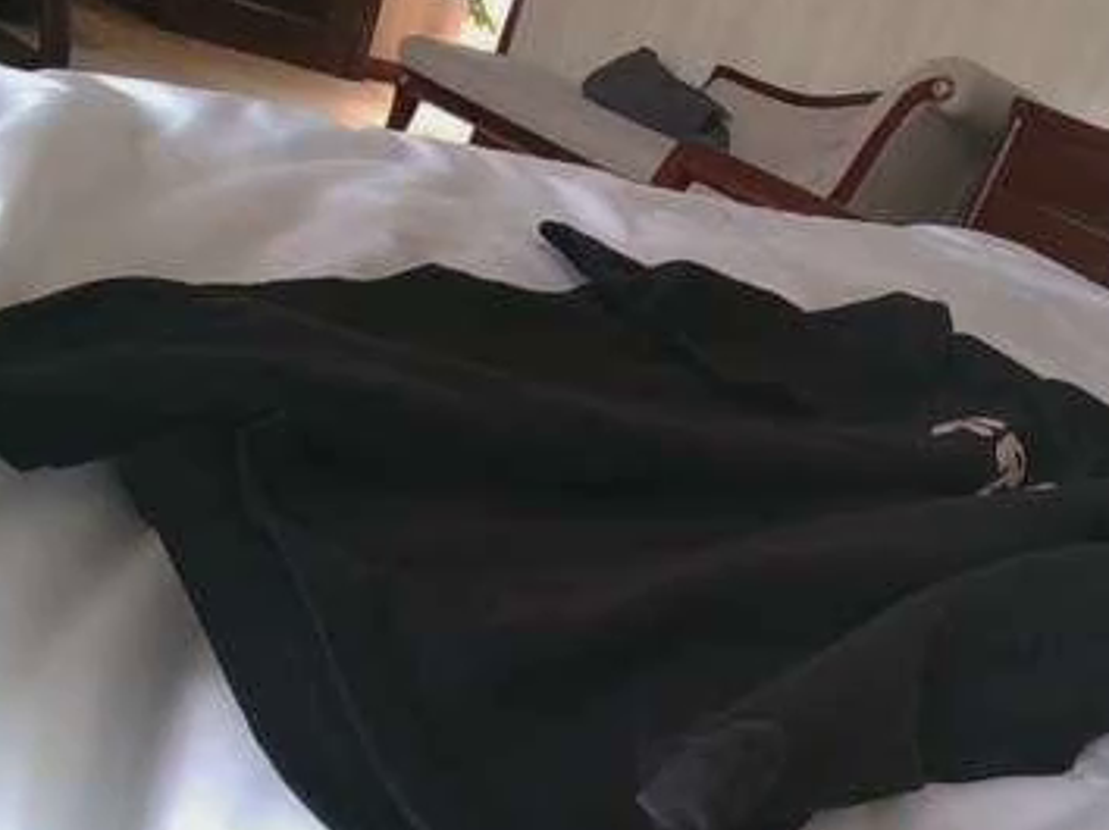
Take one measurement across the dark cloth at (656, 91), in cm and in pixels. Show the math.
True size ≈ 46.4 cm
Opposite edges: (600, 66), (726, 123)
Size in the image = √((726 − 600)² + (123 − 66)²) = 138 px
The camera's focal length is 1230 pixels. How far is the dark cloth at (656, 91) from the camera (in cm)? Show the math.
Distance from the camera = focal length × true size / size in the image = 1230 × 46.4 / 138 = 413.6 cm
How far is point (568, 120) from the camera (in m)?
3.677
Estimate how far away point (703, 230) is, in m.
0.912
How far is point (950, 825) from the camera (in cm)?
33.2
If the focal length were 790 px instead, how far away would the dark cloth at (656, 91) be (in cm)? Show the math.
Distance from the camera = focal length × true size / size in the image = 790 × 46.4 / 138 = 265.6 cm
